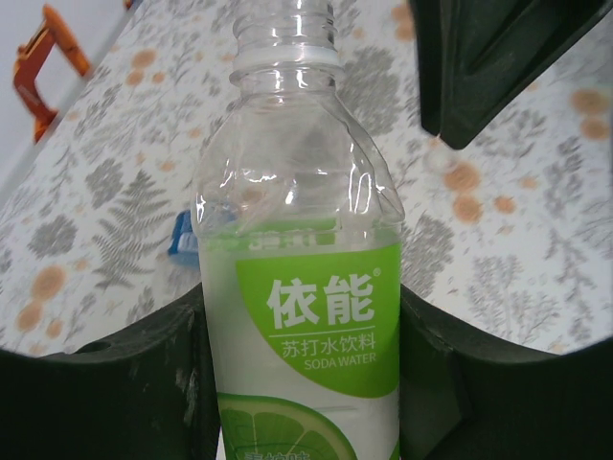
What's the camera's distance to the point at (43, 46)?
It's about 54.2 cm away.
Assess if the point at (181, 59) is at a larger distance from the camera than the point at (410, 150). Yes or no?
yes
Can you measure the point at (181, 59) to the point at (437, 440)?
My estimate is 61.2 cm.
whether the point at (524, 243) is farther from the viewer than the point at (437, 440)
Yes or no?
yes
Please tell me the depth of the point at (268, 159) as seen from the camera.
Somewhere near 9.5 cm.
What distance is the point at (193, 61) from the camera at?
It's roughly 55.8 cm from the lens.
